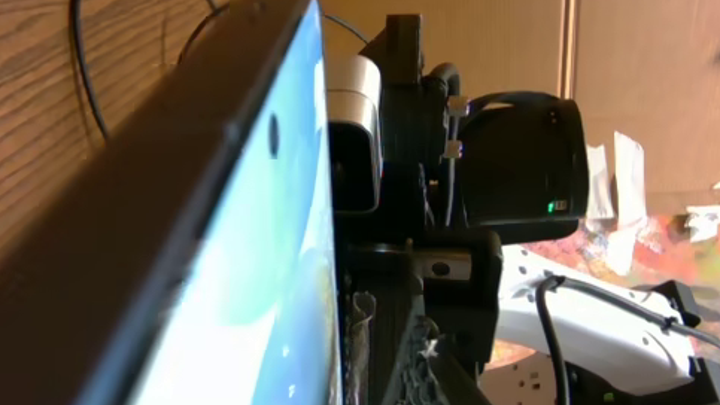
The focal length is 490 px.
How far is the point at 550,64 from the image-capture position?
0.90 metres

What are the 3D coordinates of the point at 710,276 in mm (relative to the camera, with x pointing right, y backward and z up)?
(735, -1068, -154)

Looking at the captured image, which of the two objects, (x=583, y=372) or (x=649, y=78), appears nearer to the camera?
(x=583, y=372)

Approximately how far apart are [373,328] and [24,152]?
0.23 m

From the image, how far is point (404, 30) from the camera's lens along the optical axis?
12.6cm

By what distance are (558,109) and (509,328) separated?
0.496 feet

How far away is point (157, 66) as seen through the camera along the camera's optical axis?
15.06 inches

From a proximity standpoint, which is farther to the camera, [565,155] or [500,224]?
[500,224]

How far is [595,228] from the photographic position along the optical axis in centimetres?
104.6

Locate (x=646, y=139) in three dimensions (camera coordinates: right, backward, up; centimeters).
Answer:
(54.0, -94.7, 12.1)

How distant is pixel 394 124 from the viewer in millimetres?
129

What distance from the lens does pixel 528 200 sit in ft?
0.71

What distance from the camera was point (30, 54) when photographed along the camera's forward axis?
0.852 ft

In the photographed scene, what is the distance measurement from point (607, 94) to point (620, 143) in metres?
0.10

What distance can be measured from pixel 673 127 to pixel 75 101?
3.262ft

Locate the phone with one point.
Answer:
(251,292)

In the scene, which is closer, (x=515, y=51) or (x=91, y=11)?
(x=91, y=11)

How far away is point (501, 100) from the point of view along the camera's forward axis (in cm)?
22.7
